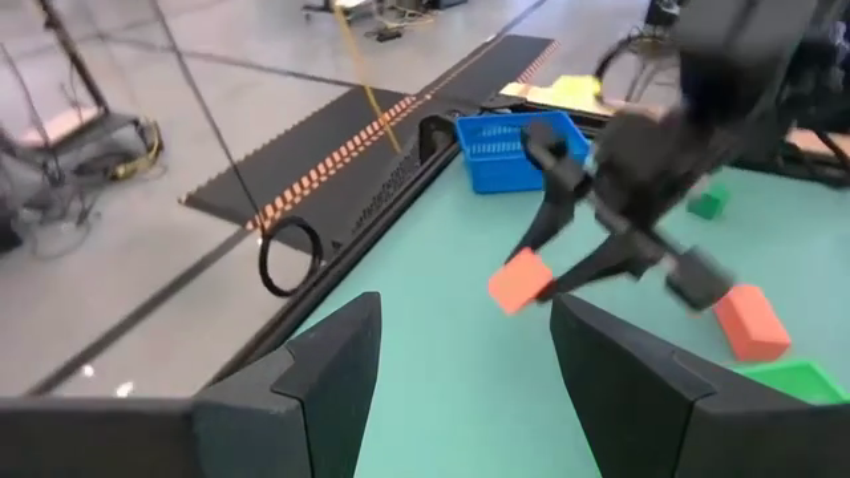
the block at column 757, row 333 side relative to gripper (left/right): right
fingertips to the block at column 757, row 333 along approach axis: 19.7 cm
